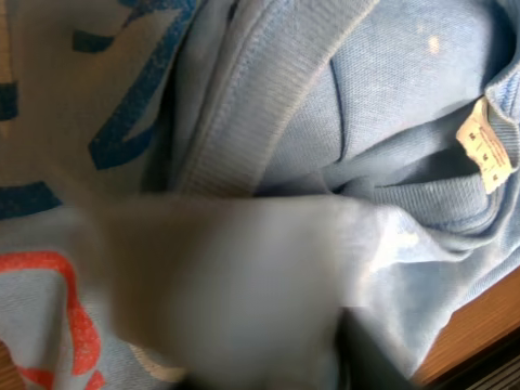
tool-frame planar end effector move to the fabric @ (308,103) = 3mm right and 54mm up
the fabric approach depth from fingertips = 20mm
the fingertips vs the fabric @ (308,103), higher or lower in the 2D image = lower
